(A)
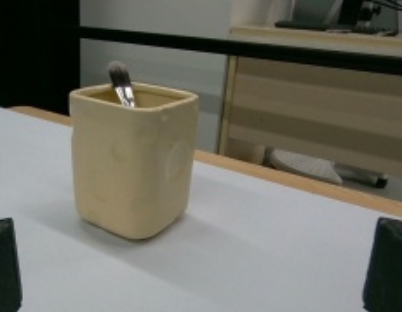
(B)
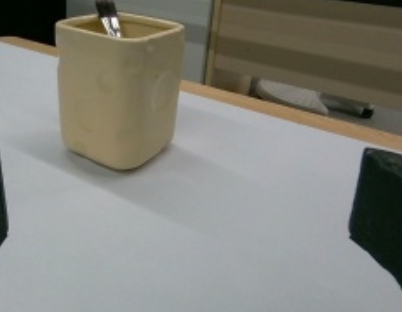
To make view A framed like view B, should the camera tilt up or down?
down
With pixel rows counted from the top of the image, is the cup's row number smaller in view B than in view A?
yes
